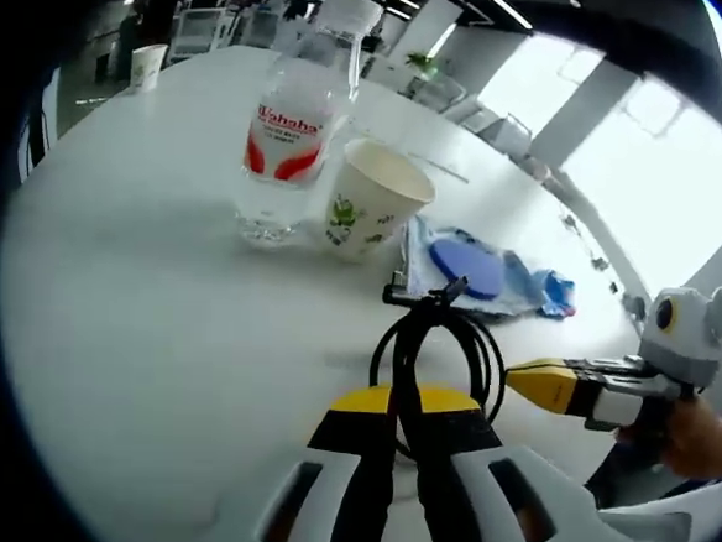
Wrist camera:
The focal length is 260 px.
range to the surface at (371,107) ... 55 centimetres
more distant of the blue packet at pixel (470,266) / the paper cup at pixel (371,198) ... the blue packet
the surface at (553,105) camera depth ... 213 centimetres
range to the surface at (261,326) ... 16 centimetres
straight-line distance the blue packet at pixel (470,266) to the paper cup at pixel (371,198) ... 16 centimetres
the surface at (371,107)–the surface at (354,86) distance ... 52 centimetres
